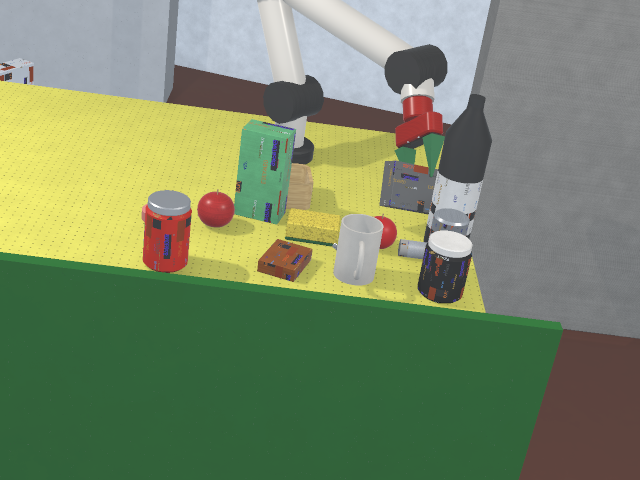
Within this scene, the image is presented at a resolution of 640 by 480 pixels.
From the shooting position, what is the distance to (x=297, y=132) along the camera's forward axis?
2.19 meters

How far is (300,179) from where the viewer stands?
6.857ft

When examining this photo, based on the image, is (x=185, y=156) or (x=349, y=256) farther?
(x=185, y=156)

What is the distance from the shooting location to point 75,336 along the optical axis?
4.411 feet

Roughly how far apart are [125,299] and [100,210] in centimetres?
61.9

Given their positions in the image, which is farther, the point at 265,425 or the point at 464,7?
the point at 464,7

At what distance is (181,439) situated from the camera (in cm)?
142.4

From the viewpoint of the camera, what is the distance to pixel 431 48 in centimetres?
206.3

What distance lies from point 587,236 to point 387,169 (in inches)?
56.17

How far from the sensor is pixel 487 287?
10.766ft

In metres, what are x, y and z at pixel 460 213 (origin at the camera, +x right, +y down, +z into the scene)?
(0.258, -0.049, 1.815)

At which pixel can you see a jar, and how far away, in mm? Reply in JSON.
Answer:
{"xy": [167, 231], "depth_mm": 1682}

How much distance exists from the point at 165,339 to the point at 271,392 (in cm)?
16.7

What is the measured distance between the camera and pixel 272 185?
1908 mm

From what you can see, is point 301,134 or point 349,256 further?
point 301,134

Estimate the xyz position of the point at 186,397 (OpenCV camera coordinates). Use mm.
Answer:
(-188, 221, 1389)

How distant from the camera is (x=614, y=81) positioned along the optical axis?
2.94 metres

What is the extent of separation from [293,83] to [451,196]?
481 millimetres

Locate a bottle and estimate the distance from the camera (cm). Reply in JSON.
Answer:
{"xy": [462, 163], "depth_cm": 183.9}
